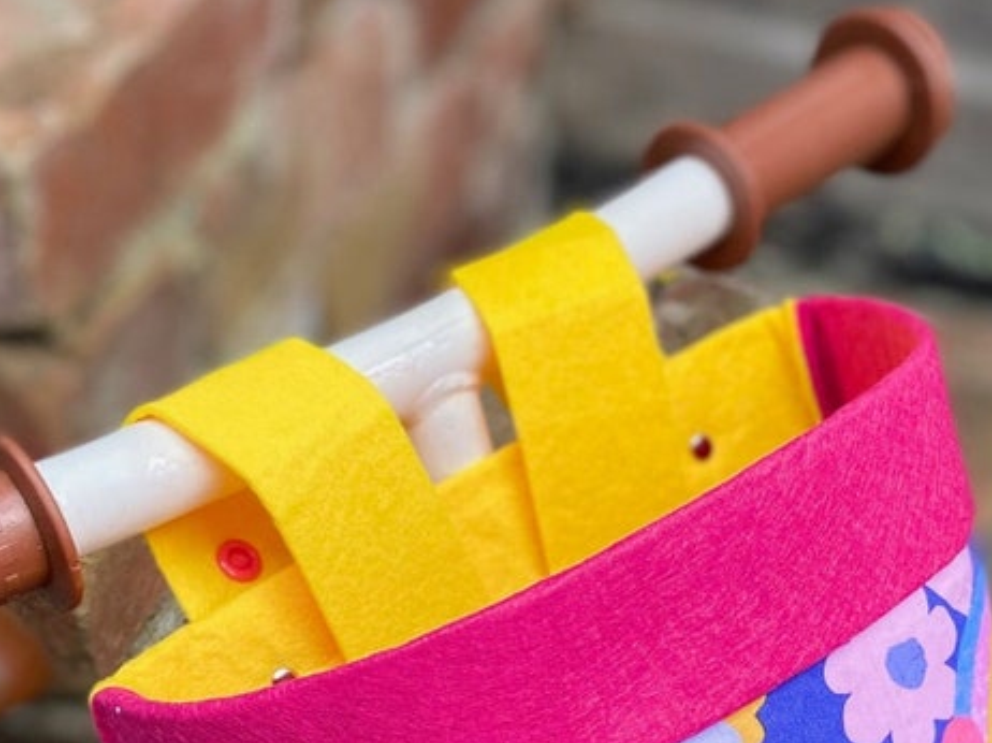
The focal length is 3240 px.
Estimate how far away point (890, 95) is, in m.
0.832
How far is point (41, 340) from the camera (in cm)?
102.7
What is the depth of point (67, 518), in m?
0.708
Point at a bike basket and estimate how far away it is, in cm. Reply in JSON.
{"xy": [578, 720], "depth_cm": 69.5}
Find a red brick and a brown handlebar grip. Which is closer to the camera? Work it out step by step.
Red brick: pixel (18, 95), depth ≈ 99.3 cm
Brown handlebar grip: pixel (825, 121), depth ≈ 82.1 cm
Depths: 82.1 < 99.3
Closer: brown handlebar grip
